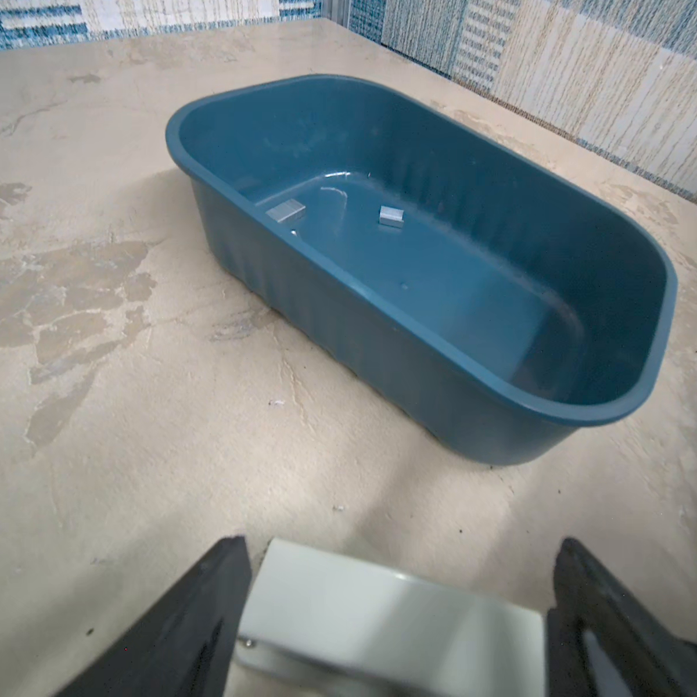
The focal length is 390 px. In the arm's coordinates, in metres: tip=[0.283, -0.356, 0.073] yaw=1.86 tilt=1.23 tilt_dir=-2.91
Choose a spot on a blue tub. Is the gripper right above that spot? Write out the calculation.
Blue tub: at (495, 311)
Where the gripper would land: (381, 584)
Error right in the picture ≈ 0.074 m
Error up in the picture ≈ 0.152 m
Picture right, in the arm's axes = (cos(yaw), sin(yaw)) = (cos(1.86), sin(1.86)) = (-0.285, 0.958)
Picture up, in the arm's axes = (-sin(yaw), cos(yaw)) = (-0.958, -0.285)
Move = error right * picture right + error up * picture up = 0.074 * (-0.285, 0.958) + 0.152 * (-0.958, -0.285) = (-0.167, 0.028) m
Target = tip + move = (0.283, -0.356) + (-0.167, 0.028) = (0.116, -0.328) m
Length of the move = sqrt((-0.167)^2 + 0.028^2) = 0.169 m
Lined up (within 0.02 m)? 0.169 >= 0.02, so no
